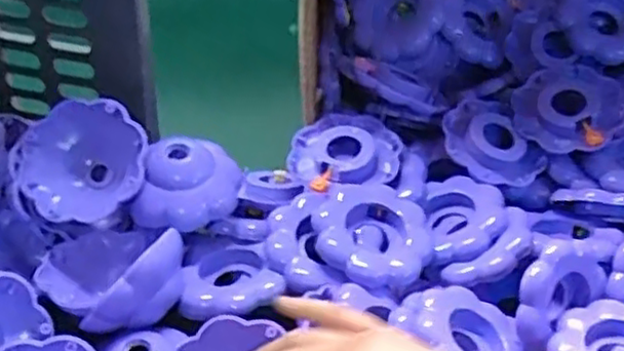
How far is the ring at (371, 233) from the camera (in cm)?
50.9
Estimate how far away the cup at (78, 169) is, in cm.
49.8
